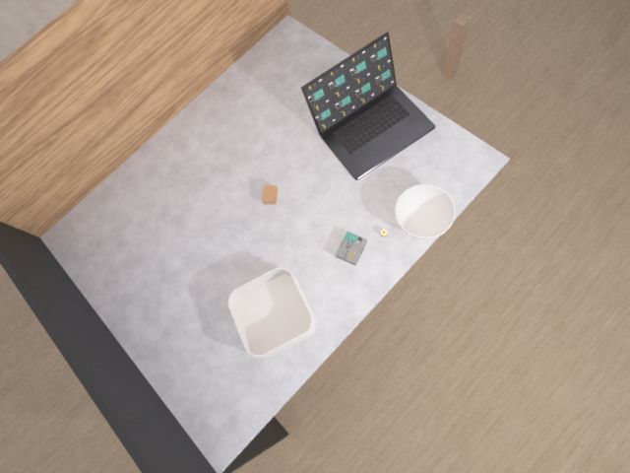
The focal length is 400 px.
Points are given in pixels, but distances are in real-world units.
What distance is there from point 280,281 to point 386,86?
31.72 inches

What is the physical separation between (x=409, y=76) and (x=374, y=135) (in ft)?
4.706

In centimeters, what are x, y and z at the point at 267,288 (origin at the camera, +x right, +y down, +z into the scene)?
(-15.7, 17.0, 130.6)

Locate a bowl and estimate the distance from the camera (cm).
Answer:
(424, 211), 130.9 cm

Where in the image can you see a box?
[351, 248]

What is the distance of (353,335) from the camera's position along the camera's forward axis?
2.124m

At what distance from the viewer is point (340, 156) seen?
141.6 centimetres

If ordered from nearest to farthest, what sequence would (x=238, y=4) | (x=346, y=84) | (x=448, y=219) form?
1. (x=448, y=219)
2. (x=346, y=84)
3. (x=238, y=4)

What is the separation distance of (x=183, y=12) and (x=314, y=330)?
114.6 centimetres

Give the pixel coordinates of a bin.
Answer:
(271, 313)

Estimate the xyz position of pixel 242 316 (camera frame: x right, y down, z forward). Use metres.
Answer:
(-0.234, 0.260, 1.287)

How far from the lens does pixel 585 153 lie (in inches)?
88.96

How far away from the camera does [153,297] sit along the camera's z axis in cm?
136.0

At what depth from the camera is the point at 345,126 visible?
1.452 m

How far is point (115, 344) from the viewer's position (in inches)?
51.01

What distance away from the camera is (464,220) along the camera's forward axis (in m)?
2.239

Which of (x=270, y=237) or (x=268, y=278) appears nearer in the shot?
(x=268, y=278)

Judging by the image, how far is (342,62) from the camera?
1298 millimetres

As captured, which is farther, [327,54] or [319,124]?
[327,54]

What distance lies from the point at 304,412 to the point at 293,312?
1013 millimetres
